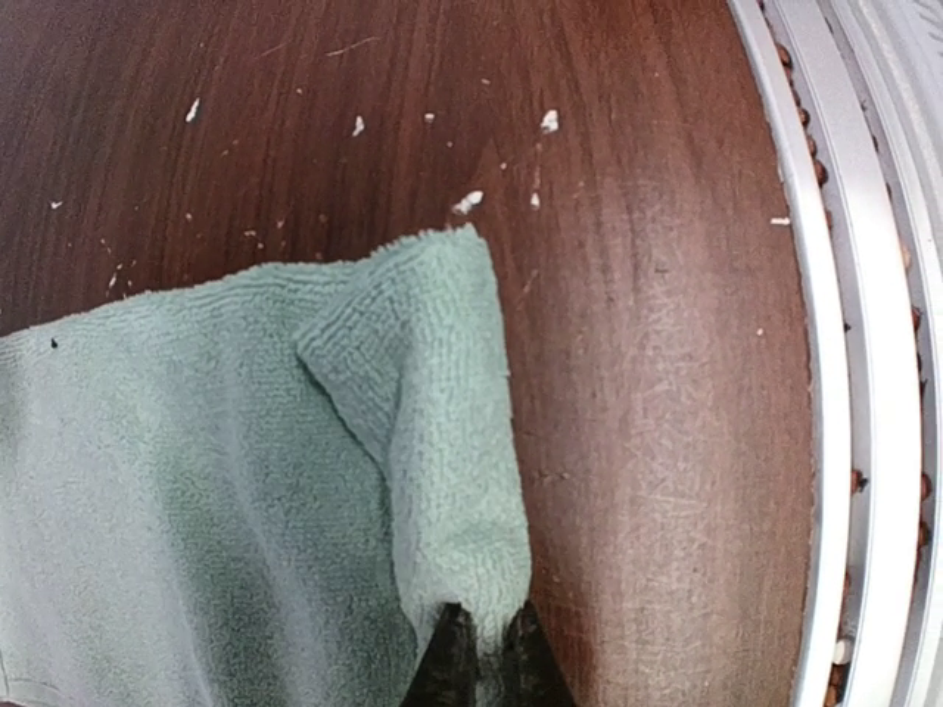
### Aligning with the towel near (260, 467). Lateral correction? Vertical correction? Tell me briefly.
About 0.056 meters left and 0.019 meters up.

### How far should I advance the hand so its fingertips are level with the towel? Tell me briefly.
Approximately 0.027 meters.

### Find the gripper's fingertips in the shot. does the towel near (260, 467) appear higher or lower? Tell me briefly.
The towel near (260, 467) is higher in the shot.

